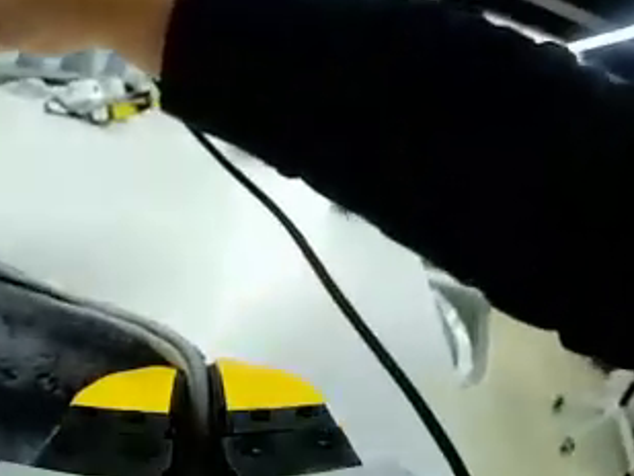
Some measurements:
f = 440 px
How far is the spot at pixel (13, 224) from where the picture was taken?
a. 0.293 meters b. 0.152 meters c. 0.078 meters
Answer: a
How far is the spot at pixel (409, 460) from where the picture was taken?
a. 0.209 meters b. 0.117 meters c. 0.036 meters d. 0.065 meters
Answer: a
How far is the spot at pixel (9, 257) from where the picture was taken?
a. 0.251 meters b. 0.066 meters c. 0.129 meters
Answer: a
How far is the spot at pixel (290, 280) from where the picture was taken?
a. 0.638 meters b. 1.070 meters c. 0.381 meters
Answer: c
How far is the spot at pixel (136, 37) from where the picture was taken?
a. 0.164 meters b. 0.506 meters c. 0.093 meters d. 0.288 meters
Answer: a
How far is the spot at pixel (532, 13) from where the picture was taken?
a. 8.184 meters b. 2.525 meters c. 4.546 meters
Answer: c
